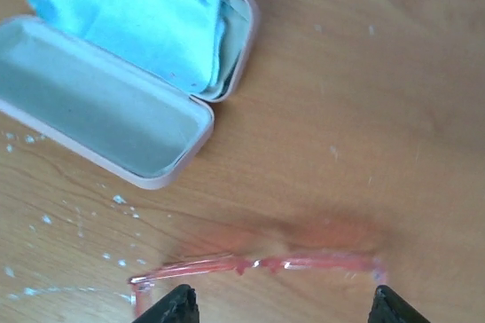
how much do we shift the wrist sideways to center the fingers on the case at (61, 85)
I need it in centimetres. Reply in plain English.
Something like 15.1 cm left.

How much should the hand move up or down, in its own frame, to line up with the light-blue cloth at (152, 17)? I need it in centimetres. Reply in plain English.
You'd move 6.3 cm up.

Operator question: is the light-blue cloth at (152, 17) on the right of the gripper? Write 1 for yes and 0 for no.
0

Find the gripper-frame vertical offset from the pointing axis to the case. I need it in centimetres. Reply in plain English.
Target offset 2.1 cm up.

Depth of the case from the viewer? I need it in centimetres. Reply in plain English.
The camera is 23.4 cm from the case.

